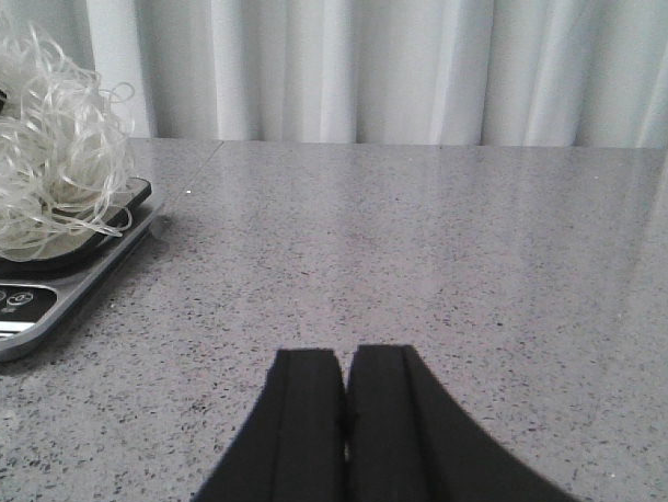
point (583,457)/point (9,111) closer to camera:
point (583,457)
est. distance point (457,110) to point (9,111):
0.520 metres
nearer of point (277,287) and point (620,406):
point (620,406)
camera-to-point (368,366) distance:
0.100 metres
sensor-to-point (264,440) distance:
0.079 metres
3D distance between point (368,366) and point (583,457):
0.169 metres
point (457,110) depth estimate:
0.688 metres
